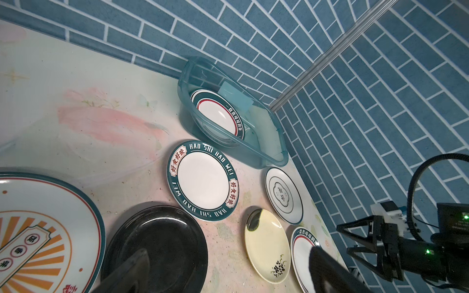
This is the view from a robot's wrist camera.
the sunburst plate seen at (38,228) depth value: 19.8 centimeters
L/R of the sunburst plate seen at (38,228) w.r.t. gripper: left
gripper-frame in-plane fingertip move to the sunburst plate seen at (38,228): left: 22.8 centimeters, down: 6.9 centimeters
